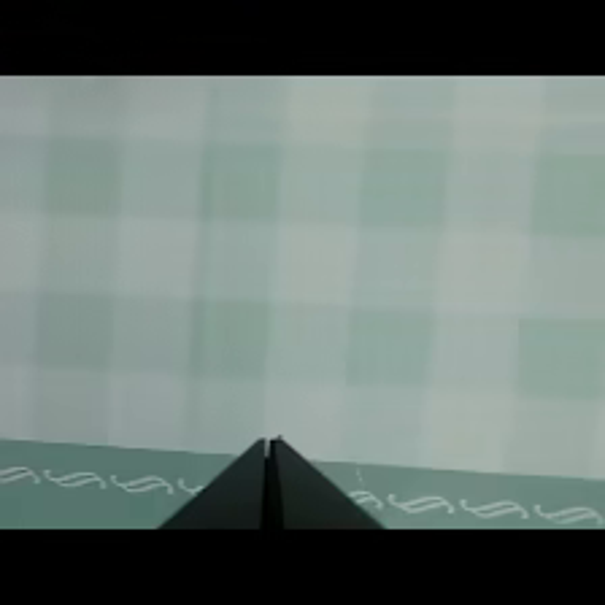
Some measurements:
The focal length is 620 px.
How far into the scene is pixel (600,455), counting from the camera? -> 32 cm
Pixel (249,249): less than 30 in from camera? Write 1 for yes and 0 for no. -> 1
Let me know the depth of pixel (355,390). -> 33 cm
